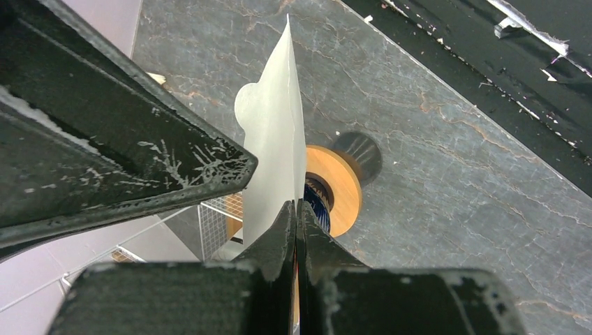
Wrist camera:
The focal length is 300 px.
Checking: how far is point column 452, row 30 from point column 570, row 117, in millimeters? 162 mm
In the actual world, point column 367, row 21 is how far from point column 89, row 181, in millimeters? 410 mm
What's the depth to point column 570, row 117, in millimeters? 330 mm
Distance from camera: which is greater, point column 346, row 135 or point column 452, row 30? Point column 346, row 135
